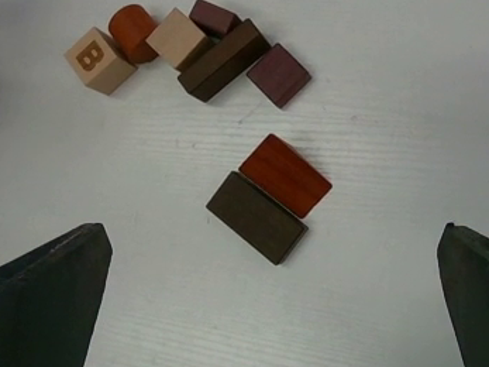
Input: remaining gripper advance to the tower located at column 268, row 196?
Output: 5.0 inches
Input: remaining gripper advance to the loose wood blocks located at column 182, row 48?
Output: 7.9 inches
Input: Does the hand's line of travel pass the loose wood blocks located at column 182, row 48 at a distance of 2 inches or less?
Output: no
